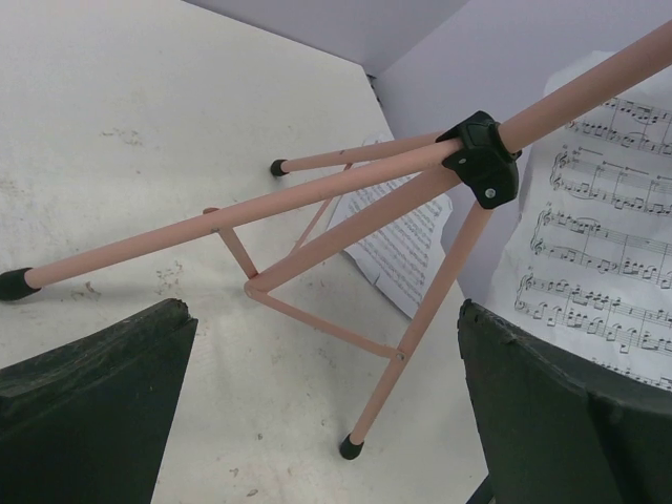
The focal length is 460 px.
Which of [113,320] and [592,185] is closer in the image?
[592,185]

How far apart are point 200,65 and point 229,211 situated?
0.339m

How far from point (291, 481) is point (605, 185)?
0.346 metres

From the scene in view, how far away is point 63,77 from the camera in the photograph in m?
0.402

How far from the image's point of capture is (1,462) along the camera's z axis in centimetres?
6.7

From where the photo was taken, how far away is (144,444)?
0.113 meters

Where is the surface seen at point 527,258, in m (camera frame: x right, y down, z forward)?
(0.128, 0.005, 0.302)

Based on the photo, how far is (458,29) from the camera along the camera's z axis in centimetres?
80.2

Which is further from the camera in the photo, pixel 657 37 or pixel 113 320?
pixel 113 320

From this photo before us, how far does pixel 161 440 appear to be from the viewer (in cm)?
12.4

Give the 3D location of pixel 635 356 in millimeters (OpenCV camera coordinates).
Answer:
(188, 65, 281)

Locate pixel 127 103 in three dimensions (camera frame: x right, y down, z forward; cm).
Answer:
(-20.3, -14.4, 44.1)

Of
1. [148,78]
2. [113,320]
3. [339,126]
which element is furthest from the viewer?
[339,126]

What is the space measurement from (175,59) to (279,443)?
0.424 m

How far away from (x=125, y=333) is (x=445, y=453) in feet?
1.821

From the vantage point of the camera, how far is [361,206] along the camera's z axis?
65.8cm

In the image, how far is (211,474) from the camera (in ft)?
1.163

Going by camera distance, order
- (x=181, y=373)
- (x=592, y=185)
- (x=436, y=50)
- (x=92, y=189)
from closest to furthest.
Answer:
1. (x=181, y=373)
2. (x=592, y=185)
3. (x=92, y=189)
4. (x=436, y=50)

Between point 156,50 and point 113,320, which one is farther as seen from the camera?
point 156,50

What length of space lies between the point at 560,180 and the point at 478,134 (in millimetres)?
83

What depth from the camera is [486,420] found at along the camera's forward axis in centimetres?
11.8

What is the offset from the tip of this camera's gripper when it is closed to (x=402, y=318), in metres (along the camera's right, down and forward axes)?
(0.095, 0.072, 0.471)

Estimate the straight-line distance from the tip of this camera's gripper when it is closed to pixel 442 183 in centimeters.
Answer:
16.7

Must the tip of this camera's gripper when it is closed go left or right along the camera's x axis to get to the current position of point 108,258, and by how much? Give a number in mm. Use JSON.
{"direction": "left", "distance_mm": 139}

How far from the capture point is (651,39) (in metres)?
0.214

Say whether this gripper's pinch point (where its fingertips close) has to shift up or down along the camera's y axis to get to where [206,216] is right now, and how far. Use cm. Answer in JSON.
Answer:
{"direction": "up", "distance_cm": 4.0}

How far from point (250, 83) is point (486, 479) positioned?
616 mm
